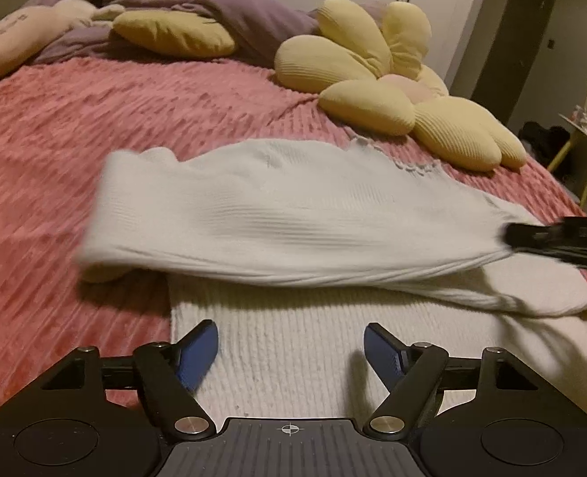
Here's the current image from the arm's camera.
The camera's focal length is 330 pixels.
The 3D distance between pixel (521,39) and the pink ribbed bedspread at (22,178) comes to 391.7 cm.
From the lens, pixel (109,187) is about 18.1 cm away.
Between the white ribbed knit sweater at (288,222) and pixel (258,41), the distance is 61.5 cm.
